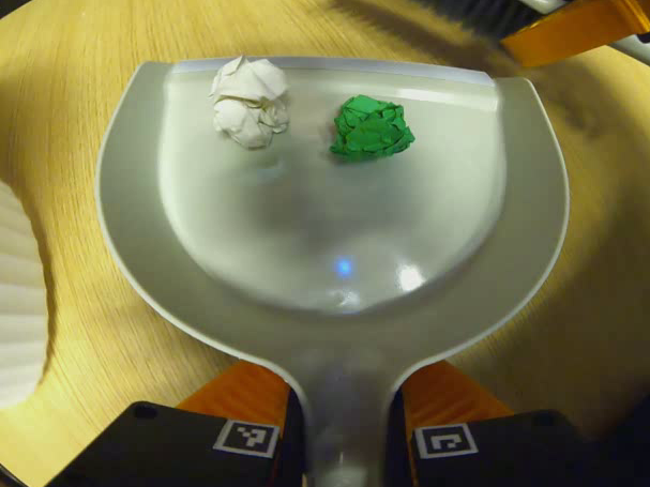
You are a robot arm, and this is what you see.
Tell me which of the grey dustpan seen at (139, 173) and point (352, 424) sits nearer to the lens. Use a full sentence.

Between the grey dustpan seen at (139, 173) and point (352, 424), the one more in the foreground is point (352, 424).

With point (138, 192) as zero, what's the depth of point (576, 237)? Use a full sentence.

Point (576, 237) sits deeper in the scene than point (138, 192), by 0.053m.

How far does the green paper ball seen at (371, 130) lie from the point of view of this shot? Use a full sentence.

Along the camera's viewing axis, the green paper ball seen at (371, 130) is 0.158m out.

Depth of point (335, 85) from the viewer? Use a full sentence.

The distance between the camera and point (335, 85) comes out to 0.169m.

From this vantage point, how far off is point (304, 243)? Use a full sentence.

Looking through the camera, point (304, 243) is about 0.165m away.

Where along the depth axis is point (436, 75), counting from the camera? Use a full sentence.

Point (436, 75) has a depth from the camera of 0.164m.

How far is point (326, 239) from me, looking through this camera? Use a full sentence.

The depth of point (326, 239) is 0.165m.

